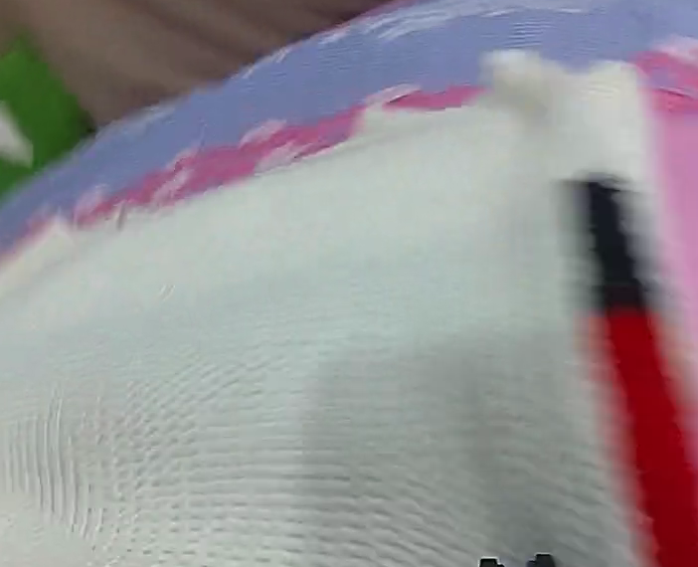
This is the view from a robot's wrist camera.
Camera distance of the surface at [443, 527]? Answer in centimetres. about 12.6 centimetres
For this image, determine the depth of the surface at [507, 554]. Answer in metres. about 0.112 metres
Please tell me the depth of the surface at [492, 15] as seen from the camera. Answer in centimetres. about 51.0 centimetres
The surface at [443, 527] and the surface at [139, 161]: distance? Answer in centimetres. about 55.6 centimetres
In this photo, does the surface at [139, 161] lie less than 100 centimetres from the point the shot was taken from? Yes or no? yes
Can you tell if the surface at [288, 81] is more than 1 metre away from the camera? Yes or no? no
